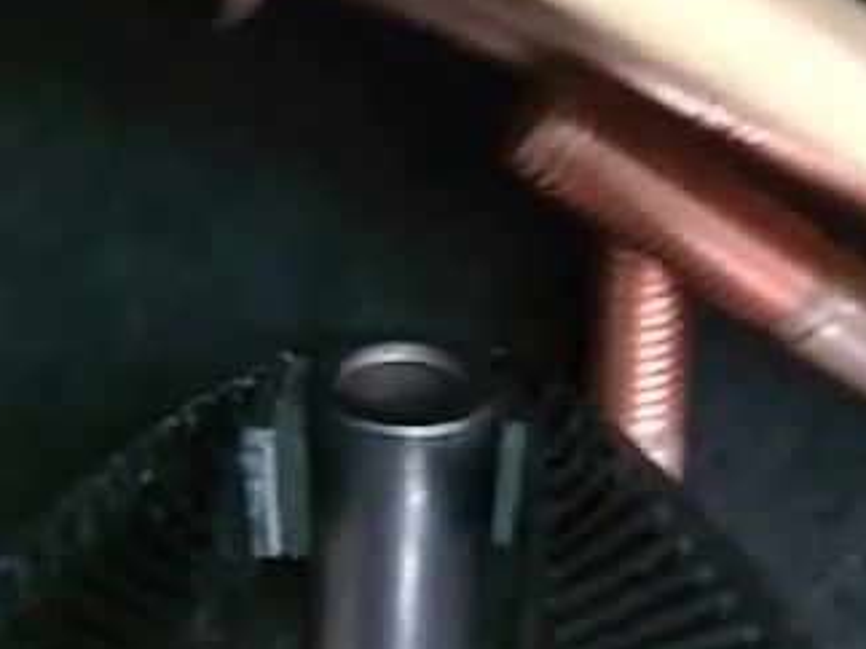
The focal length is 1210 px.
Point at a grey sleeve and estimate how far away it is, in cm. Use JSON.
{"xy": [403, 529], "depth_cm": 11.2}
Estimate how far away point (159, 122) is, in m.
0.116
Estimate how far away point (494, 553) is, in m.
0.121
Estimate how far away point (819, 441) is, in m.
0.126
